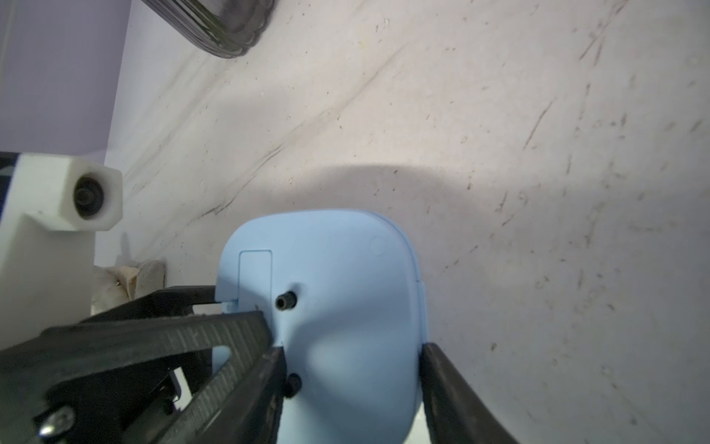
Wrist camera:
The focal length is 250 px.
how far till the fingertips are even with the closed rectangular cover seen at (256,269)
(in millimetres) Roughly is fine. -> 24 millimeters
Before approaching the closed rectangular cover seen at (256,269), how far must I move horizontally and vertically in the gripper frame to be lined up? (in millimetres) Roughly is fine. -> Left: 42 millimeters, up: 21 millimeters
